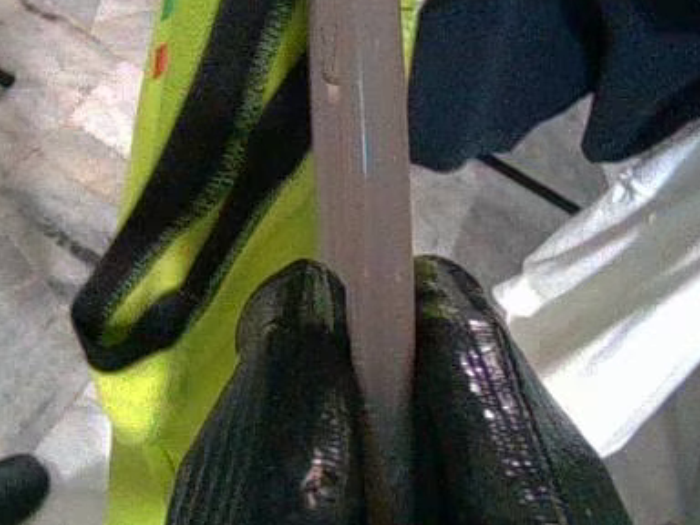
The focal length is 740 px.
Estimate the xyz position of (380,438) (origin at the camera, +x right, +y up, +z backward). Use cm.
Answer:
(0.3, -1.7, -7.2)

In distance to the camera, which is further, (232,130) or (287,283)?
(232,130)

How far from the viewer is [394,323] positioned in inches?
2.91

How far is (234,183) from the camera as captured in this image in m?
0.130

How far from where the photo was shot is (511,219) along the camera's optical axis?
102.7 cm

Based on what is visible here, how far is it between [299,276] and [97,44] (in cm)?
106.0

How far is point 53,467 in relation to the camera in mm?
725

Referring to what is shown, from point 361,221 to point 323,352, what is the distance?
14mm

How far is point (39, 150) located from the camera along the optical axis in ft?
3.002

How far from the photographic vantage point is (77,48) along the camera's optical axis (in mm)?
1019

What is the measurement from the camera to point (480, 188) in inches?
41.08

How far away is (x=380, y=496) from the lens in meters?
0.071

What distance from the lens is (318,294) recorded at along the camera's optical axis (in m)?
0.078

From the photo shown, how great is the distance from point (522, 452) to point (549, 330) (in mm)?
531

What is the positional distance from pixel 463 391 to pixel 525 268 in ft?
1.935

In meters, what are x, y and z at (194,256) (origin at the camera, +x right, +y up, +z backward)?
(-0.031, 0.001, -0.142)

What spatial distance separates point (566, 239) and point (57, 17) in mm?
817

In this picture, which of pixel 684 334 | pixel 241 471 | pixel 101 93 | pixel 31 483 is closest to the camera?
pixel 241 471

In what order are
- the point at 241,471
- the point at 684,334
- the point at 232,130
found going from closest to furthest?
1. the point at 241,471
2. the point at 232,130
3. the point at 684,334

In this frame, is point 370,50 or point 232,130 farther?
point 232,130

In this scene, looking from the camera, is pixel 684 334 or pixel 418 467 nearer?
pixel 418 467

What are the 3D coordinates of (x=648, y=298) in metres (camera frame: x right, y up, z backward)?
(0.183, -0.022, -0.468)

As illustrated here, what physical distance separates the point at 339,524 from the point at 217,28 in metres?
0.086
